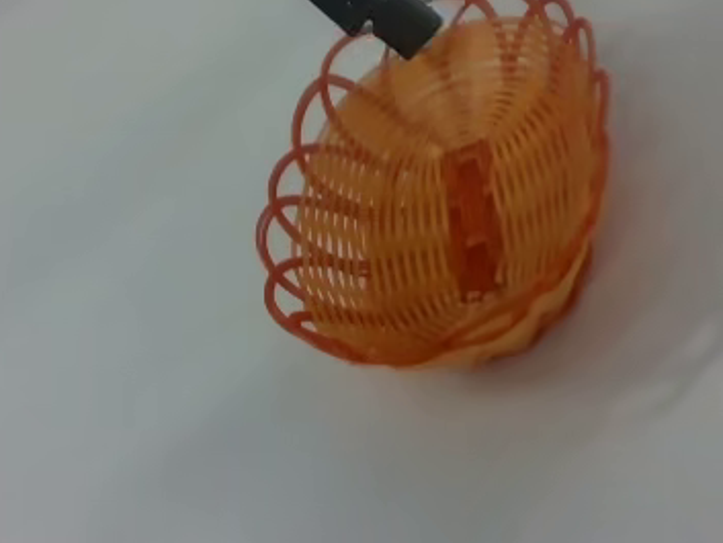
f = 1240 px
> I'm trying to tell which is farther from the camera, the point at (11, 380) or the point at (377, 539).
the point at (11, 380)
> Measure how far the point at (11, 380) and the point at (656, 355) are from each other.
0.287 meters
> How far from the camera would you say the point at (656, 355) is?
0.359 meters
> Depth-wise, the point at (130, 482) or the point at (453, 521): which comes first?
the point at (453, 521)
